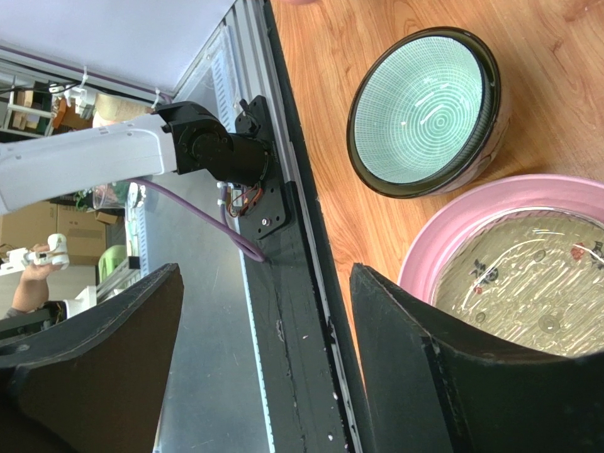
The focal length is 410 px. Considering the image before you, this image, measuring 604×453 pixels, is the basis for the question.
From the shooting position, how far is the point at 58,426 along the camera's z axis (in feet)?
0.197

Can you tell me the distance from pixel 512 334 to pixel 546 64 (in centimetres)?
20.0

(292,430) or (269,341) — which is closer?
(292,430)

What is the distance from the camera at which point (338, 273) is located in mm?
450

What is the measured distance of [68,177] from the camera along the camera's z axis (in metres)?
0.399

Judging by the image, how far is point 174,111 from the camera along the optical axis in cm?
46.6

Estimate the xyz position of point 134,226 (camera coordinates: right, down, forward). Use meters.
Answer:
(-0.396, -0.001, 0.925)

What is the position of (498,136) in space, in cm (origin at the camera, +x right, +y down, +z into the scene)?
(13.0, -6.0, 28.2)

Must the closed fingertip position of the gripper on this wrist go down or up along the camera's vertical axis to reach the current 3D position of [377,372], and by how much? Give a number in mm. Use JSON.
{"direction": "down", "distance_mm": 22}

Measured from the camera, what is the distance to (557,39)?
0.311 meters

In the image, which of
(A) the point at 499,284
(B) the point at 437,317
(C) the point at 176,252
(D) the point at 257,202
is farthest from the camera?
(C) the point at 176,252

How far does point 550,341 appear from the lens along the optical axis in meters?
0.288

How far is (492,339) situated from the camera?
84 millimetres

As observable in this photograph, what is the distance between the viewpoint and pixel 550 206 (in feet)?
0.935

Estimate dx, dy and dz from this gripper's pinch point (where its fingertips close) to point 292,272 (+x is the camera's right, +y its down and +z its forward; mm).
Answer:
(2, 40, 350)

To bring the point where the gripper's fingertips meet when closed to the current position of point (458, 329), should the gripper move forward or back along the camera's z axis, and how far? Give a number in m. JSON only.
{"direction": "back", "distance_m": 0.060}

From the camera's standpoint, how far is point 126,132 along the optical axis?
42.0 centimetres

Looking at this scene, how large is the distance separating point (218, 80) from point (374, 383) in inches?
26.20

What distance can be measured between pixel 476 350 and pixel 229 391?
563 mm

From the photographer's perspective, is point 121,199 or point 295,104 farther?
point 121,199

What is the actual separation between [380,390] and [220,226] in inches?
17.81

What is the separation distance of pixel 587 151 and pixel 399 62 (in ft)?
0.484

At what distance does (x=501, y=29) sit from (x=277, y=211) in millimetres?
297

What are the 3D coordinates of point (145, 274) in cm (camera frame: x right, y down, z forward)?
(-34.0, 10.3, 85.0)

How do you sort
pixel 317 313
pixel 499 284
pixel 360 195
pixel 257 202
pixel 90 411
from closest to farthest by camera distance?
pixel 90 411, pixel 499 284, pixel 360 195, pixel 317 313, pixel 257 202

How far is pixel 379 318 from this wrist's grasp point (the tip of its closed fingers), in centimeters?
5.4

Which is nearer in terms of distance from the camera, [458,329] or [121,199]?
[458,329]
